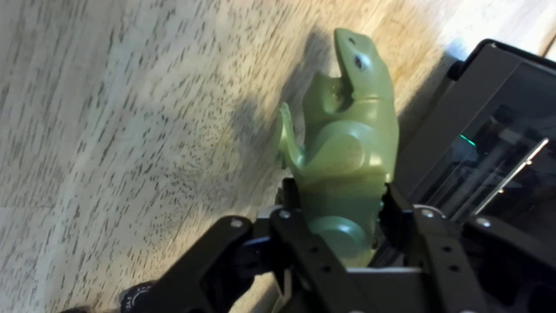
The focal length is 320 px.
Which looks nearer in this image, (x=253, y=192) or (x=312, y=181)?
(x=312, y=181)

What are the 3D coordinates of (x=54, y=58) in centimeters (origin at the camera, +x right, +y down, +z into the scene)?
(-7.8, -3.5, 11.0)

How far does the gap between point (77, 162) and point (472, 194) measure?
239mm

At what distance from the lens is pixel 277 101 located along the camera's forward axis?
180mm

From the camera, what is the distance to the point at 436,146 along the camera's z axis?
231 mm

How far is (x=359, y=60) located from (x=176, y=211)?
0.13 meters

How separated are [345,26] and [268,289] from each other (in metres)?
0.25

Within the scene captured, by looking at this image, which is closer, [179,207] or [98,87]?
[98,87]

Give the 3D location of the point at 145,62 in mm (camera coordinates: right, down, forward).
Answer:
(-54, -39, 127)

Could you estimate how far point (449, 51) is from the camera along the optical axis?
0.802 feet

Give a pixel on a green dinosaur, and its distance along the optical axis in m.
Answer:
(347, 143), 0.134 m

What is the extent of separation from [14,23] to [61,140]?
4.5 cm

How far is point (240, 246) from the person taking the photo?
111 millimetres

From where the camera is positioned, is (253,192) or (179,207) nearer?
(179,207)

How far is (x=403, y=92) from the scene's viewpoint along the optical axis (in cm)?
24.3

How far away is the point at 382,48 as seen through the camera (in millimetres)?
201

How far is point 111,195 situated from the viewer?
0.16m

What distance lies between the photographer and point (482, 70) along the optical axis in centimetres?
21.8
